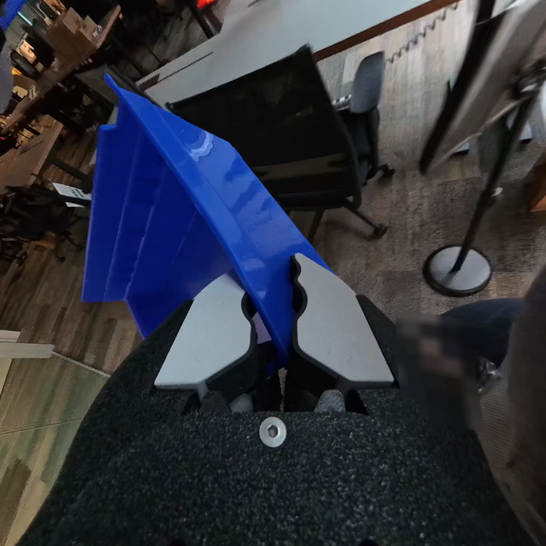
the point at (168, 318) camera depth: 9 cm.
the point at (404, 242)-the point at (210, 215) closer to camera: The point at (210, 215).
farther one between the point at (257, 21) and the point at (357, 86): The point at (257, 21).
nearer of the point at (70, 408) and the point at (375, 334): The point at (375, 334).
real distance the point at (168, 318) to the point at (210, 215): 5 cm.
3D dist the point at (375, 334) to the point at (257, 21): 157 cm.
